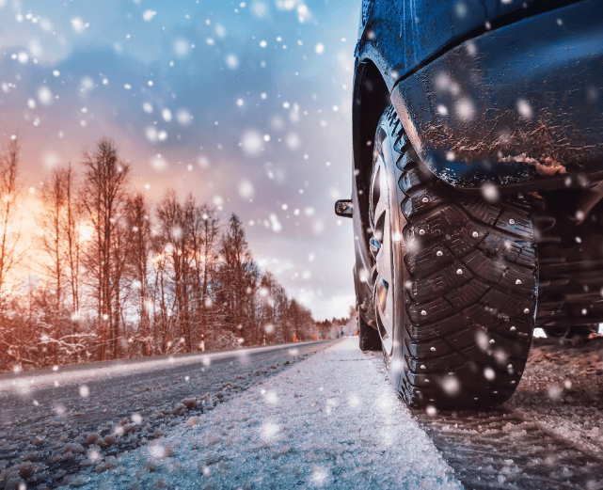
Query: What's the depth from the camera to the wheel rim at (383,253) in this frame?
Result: Roughly 74.8 centimeters from the viewpoint.
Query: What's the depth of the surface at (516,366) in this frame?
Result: Roughly 61.6 centimeters from the viewpoint.
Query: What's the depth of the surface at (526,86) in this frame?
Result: Roughly 53.5 centimeters from the viewpoint.
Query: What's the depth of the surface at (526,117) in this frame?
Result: Roughly 53.4 centimeters from the viewpoint.
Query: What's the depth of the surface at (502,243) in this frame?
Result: Roughly 59.6 centimeters from the viewpoint.
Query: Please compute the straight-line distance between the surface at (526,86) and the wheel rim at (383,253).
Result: Just about 35.5 centimeters.
